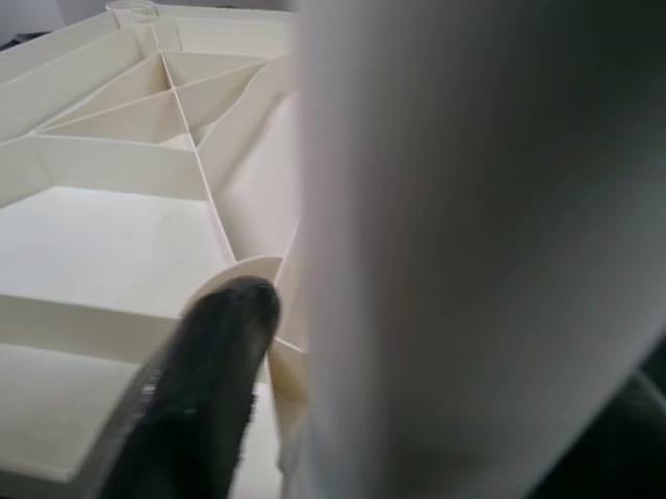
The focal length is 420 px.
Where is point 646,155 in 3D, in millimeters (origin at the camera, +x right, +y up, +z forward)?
(31, 9, 41)

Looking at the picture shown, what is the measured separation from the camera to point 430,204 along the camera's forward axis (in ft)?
0.164

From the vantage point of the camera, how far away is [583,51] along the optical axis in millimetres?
38

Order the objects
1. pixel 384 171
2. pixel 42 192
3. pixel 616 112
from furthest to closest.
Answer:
pixel 42 192
pixel 384 171
pixel 616 112

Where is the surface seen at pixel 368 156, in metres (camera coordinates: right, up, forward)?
(0.007, 0.016, 0.075)

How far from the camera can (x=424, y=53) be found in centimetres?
6.1

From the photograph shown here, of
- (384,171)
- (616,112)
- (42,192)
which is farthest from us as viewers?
(42,192)

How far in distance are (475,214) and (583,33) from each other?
1.9 cm

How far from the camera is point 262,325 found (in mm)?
82

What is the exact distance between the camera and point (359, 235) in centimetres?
7.8

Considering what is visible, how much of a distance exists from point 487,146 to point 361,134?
4.2 centimetres

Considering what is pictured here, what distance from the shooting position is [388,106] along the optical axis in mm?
64

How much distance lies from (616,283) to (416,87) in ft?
0.110

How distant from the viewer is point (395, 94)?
0.202 ft

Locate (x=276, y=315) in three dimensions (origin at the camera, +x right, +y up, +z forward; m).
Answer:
(-0.012, -0.015, 0.092)

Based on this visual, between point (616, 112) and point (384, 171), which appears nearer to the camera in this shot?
point (616, 112)

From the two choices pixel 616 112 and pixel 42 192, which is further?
pixel 42 192

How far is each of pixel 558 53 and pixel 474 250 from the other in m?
0.020

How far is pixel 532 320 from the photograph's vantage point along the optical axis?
1.91 inches

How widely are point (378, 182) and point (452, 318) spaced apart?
25 millimetres

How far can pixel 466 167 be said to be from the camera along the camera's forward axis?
1.78 inches

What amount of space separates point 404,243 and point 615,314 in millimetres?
26

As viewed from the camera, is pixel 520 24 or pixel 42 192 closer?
pixel 520 24
